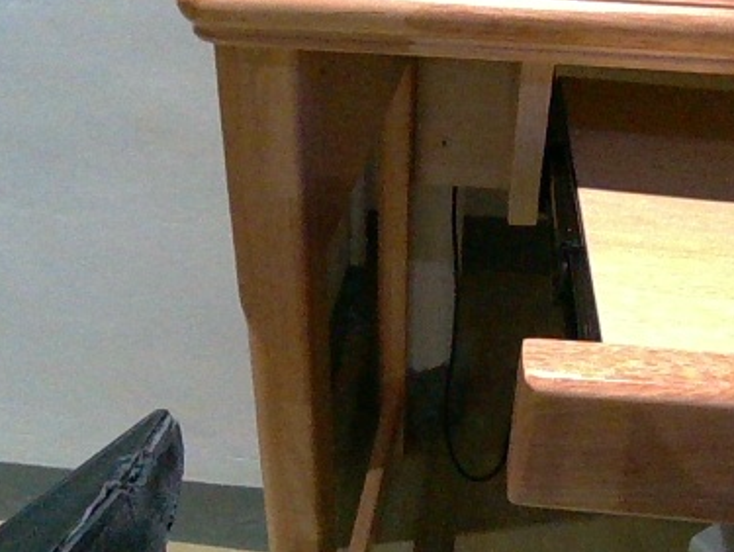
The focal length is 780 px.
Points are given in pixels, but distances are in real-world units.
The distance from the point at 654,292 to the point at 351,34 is 15.0 cm.
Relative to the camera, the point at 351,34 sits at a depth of 30.3 cm.
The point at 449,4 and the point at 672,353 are 16.3 cm apart.
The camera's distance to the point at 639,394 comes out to 18.8 cm.
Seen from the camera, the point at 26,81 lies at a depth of 67.0 cm.
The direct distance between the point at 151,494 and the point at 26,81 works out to 66.1 cm.
